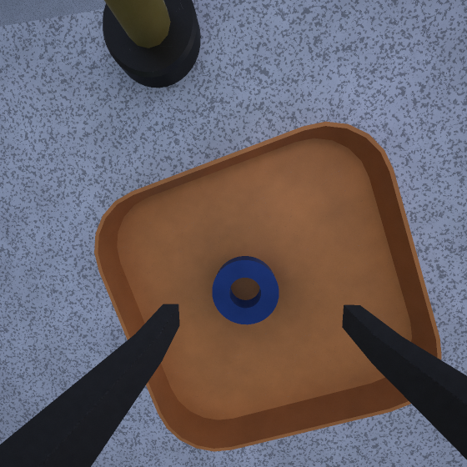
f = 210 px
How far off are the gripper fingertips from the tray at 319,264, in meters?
Looks like 0.137 m.

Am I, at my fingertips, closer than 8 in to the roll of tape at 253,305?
Yes

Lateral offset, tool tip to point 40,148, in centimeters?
That's 23.1 cm left.

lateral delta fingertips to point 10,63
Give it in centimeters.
It comes to 25.6 cm left.

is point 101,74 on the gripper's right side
No

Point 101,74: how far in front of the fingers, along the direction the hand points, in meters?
Roughly 0.131 m.

